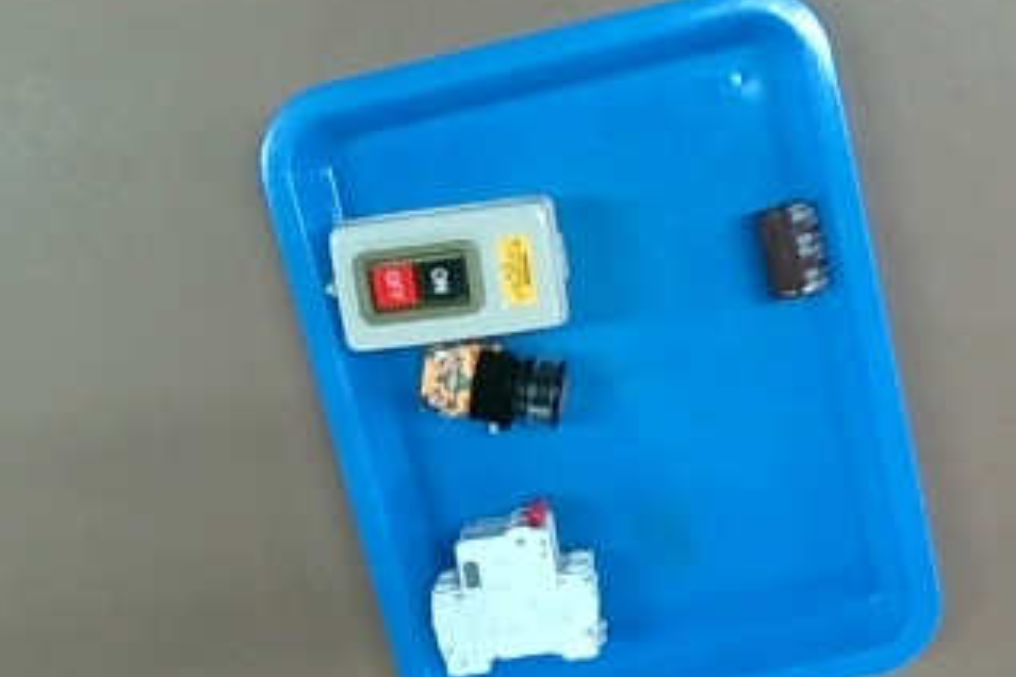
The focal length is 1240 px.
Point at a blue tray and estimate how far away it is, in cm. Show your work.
Pixel: (854, 490)
Edges: (332, 444), (886, 312)
Size in pixels = √((886 − 332)² + (444 − 312)²) = 570 px
True size ≈ 26.5 cm
Distance = focal length × true size ÷ size in pixels = 1240 × 26.5 ÷ 570 = 57.6 cm
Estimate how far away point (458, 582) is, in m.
0.593
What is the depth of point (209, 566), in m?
0.624
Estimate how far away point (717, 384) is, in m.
0.607
